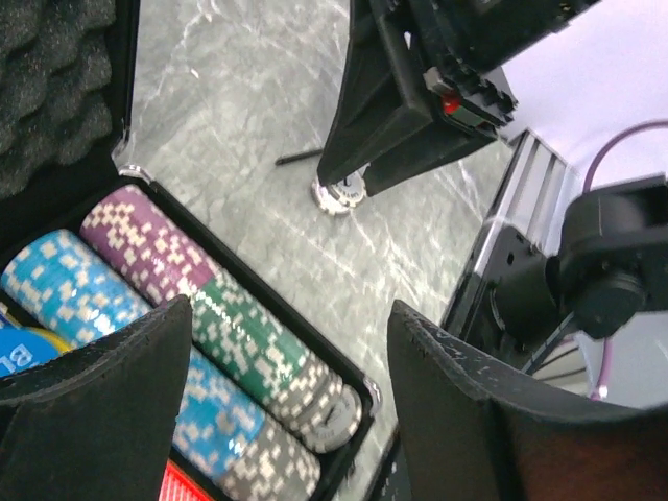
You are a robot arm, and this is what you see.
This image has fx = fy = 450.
Query: Could you check which is nearer to the camera, the point at (473, 473) or the point at (307, 109)?
Result: The point at (473, 473).
Query: Compare the point at (86, 154) with the point at (3, 470): which one is closer to the camera?
Result: The point at (3, 470).
Query: Let me know the depth of the point at (644, 243). Roughly is fine. Say it as you would aloud.
Result: Twenty-seven centimetres.
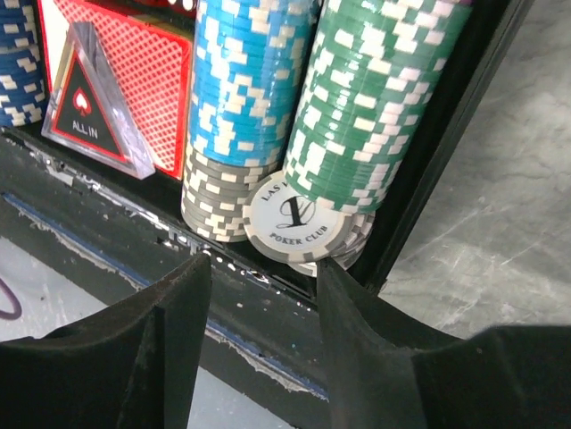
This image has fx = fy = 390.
Query: Could you check which is nearer to the camera, the point at (14, 351) or the point at (533, 298)?
Result: The point at (14, 351).
Query: Compare the point at (64, 32) with the point at (4, 203): which one is closer to the camera?
Result: The point at (64, 32).
Query: Let me know the depth of the point at (179, 176). Roughly is fine. Say it as you would aloud.
Result: Eighteen centimetres.
